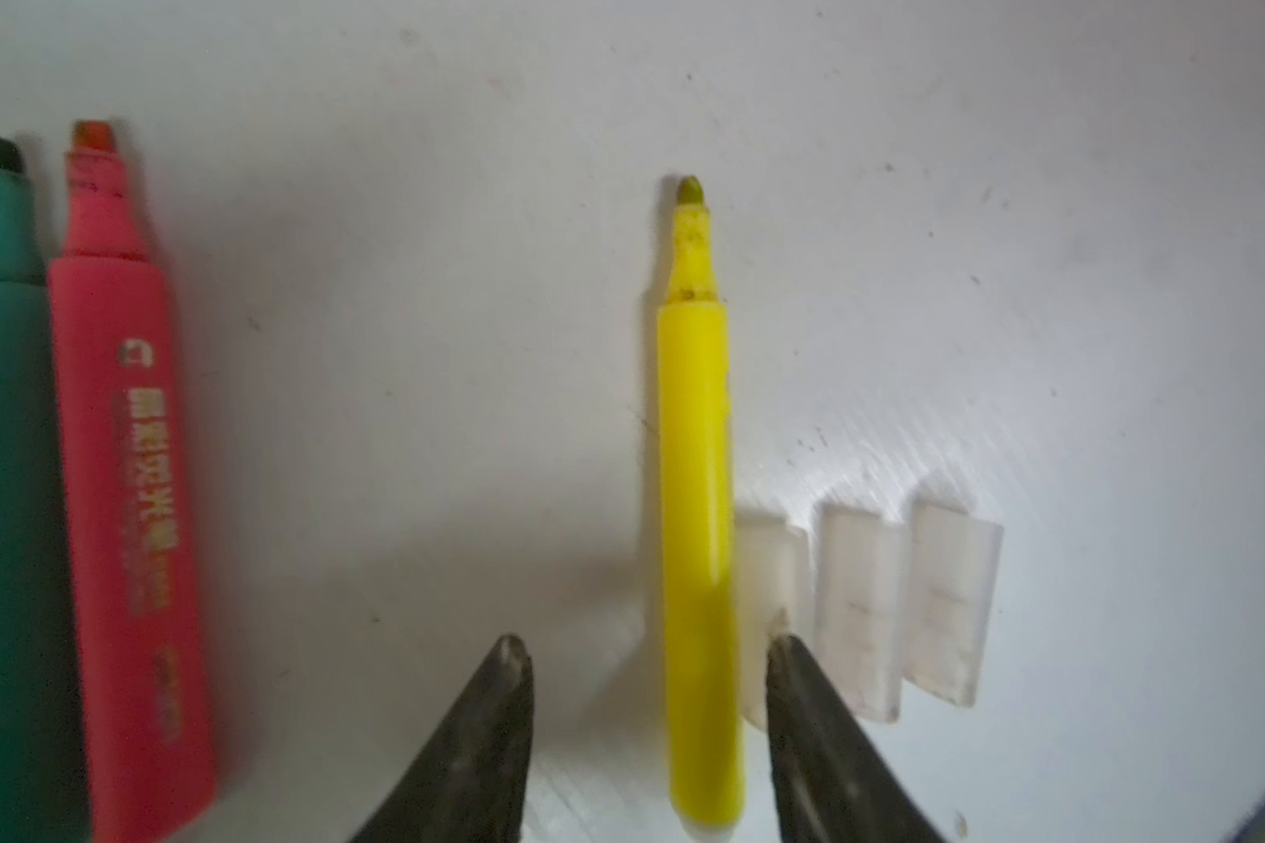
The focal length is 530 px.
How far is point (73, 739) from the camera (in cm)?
9.3
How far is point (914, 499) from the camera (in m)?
0.12
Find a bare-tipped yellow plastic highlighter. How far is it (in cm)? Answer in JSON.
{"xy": [692, 317], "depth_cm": 10.2}
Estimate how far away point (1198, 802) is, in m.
0.13
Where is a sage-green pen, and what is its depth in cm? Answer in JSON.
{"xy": [40, 781], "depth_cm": 9.0}
